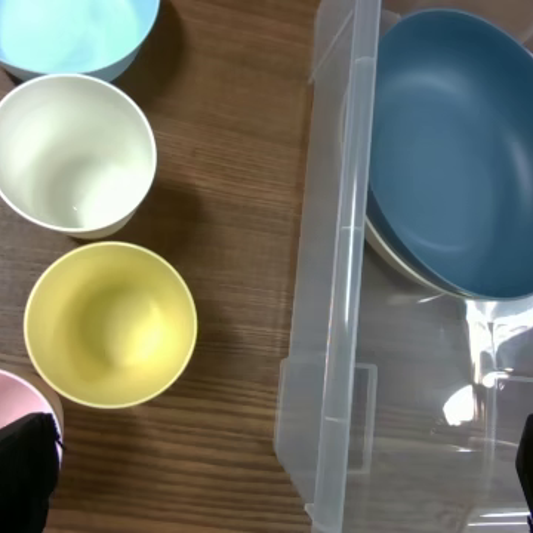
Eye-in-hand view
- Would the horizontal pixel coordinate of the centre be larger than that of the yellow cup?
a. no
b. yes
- b
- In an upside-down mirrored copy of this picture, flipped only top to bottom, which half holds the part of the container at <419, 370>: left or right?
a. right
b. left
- a
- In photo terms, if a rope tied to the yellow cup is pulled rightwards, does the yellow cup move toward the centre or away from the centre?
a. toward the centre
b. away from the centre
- a
